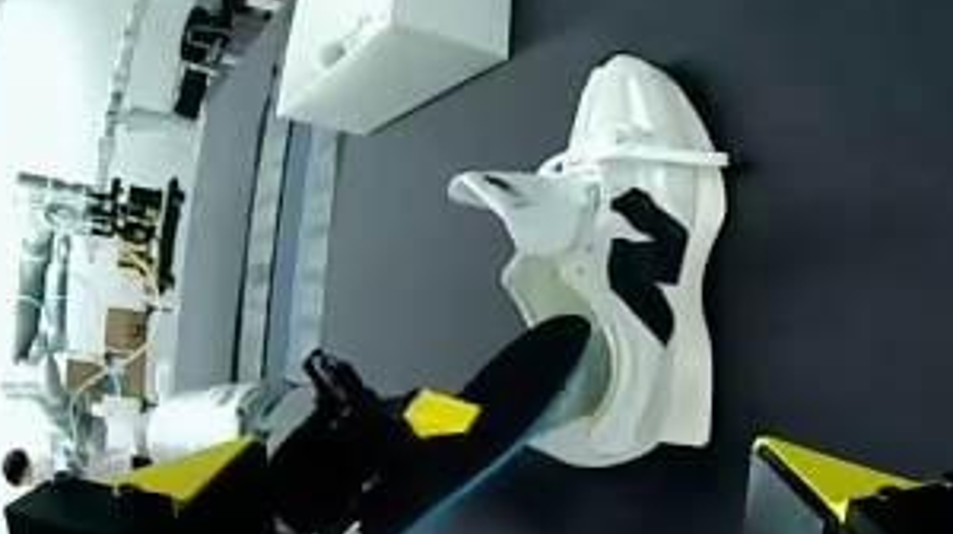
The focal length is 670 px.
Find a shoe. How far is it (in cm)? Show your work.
Pixel: (614, 227)
Opposite edges: (515, 298), (719, 230)
Size in the image = sqrt((719 - 515)^2 + (298 - 230)^2) = 215 px
Physical size: about 14.3 cm
Distance = focal length * physical size / size in the image = 670 * 14.3 / 215 = 44.6 cm
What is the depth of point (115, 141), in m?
3.583
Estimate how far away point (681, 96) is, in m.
0.451
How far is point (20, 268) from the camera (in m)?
1.373
